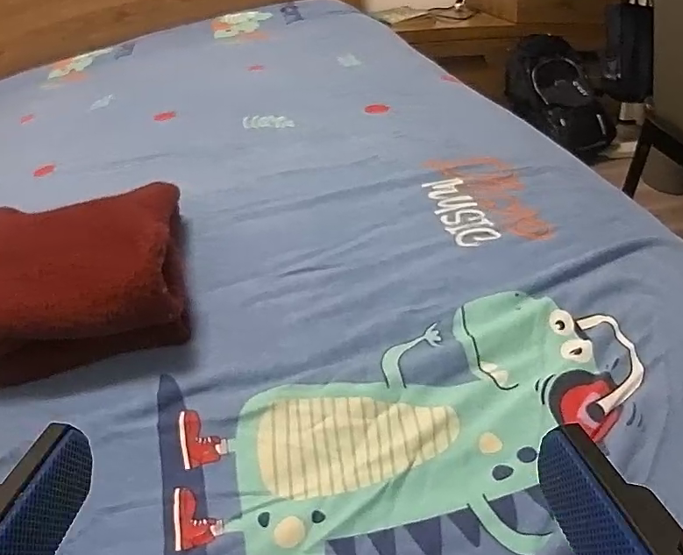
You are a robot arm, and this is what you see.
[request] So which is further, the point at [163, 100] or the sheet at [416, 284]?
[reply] The point at [163, 100].
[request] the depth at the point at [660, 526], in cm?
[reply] 7.2 centimeters.
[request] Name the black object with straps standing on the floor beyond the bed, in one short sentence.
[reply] It is a black backpack.
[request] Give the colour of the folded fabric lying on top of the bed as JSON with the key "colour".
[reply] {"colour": "dark red"}
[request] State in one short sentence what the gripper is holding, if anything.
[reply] The gripper is not holding anything.
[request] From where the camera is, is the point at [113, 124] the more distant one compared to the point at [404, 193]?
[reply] Yes.
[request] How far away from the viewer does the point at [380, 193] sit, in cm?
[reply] 63.6 centimeters.
